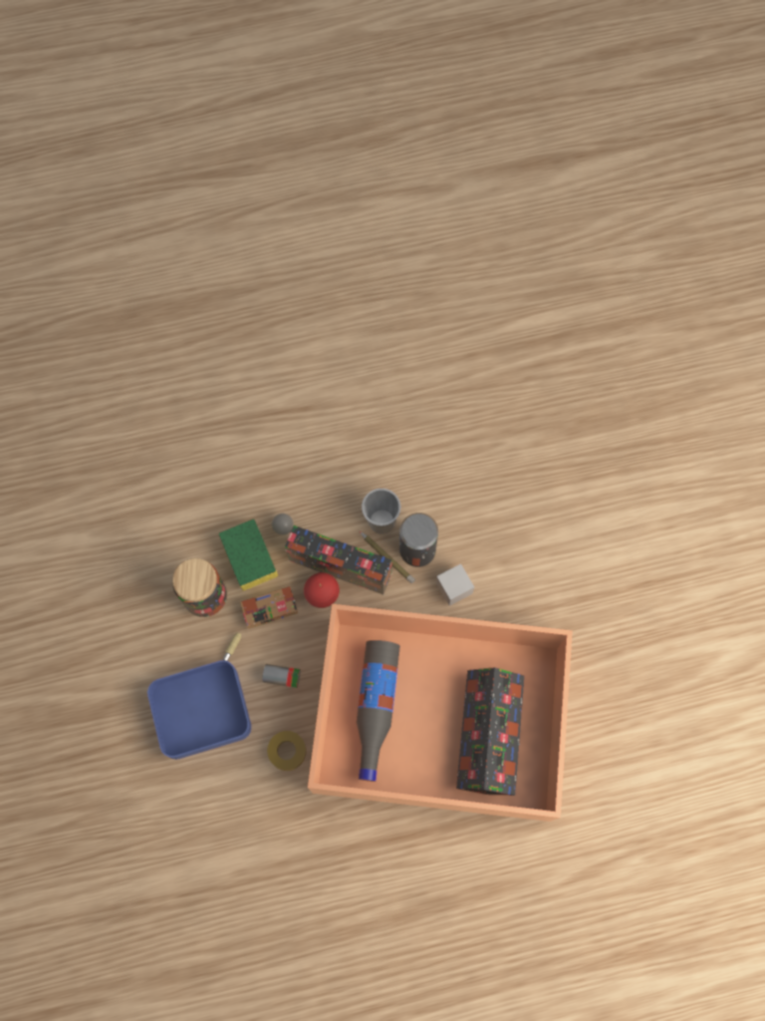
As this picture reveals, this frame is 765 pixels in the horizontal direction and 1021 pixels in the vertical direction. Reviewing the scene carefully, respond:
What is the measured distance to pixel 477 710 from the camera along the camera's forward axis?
186.1 cm

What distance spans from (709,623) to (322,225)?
1068mm

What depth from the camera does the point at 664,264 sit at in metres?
2.205

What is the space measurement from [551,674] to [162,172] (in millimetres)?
1263

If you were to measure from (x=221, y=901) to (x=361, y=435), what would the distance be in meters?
0.852

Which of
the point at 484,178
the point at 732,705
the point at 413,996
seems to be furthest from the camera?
the point at 484,178

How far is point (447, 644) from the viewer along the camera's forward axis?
6.457 feet

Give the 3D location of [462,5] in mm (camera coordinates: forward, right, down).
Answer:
(2407, 172, -1082)

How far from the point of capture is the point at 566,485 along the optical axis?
2.062 meters

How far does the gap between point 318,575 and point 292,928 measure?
0.582 m

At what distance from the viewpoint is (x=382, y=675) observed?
6.208 feet

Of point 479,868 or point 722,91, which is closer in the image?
point 479,868

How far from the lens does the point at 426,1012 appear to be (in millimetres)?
1785

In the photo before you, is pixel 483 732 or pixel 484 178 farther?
pixel 484 178

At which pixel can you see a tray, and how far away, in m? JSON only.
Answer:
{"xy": [199, 710], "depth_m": 1.936}

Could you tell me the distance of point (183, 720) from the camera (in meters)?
1.930

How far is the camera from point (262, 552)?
1985 millimetres

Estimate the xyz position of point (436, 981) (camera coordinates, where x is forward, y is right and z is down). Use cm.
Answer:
(179.9, 8.7, 75.4)

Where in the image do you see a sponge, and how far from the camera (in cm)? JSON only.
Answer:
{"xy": [248, 554], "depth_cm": 198.4}
